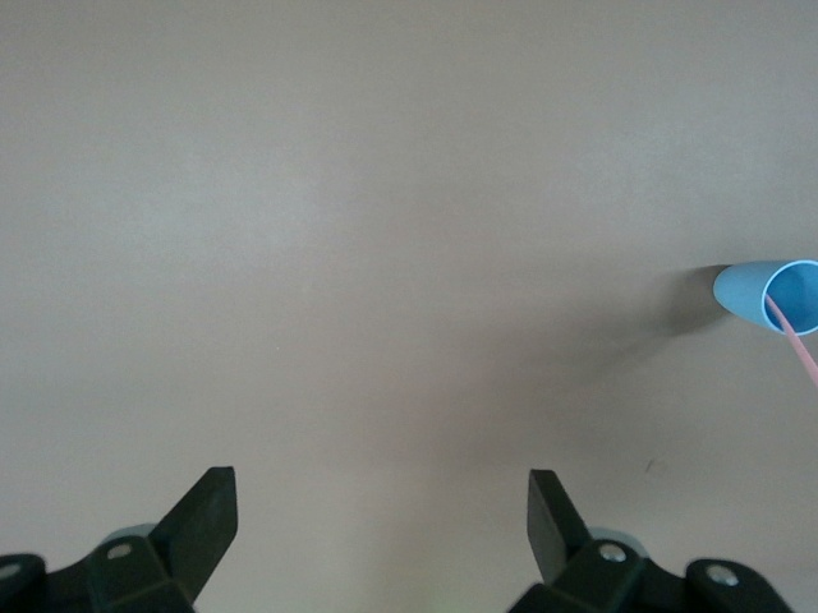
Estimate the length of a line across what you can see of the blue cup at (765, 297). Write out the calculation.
Actual size ≈ 6.9 cm
Endpoints: (765, 262), (765, 326)
Apparent size = 326 - 262 = 64 px
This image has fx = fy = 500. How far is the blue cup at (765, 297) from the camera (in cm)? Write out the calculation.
Distance = focal length · actual size / apparent size = 500 · 6.9 / 64 = 53.9 cm
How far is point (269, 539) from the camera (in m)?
0.649
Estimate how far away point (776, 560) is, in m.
0.660
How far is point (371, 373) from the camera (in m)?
0.616
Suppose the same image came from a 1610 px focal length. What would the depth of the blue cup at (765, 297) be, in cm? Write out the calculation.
Distance = focal length · actual size / apparent size = 1610 · 6.9 / 64 = 173.6 cm
